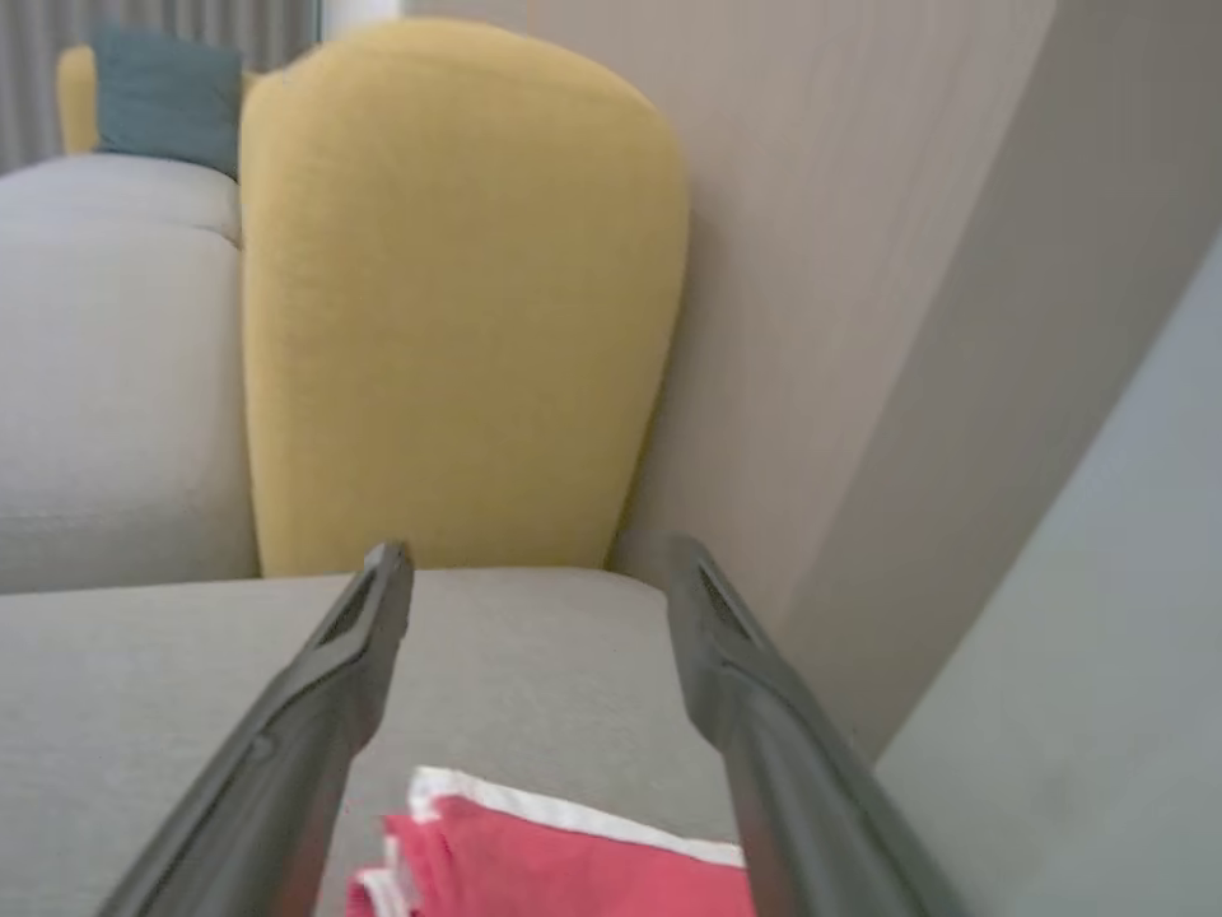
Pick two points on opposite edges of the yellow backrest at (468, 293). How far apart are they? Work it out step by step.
Real size ≈ 30.0 cm
Edges: (244, 299), (680, 289)
Apparent size = √((680 − 244)² + (299 − 289)²) = 436 px
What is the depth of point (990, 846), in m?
0.454
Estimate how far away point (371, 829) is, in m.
0.235
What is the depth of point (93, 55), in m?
1.986
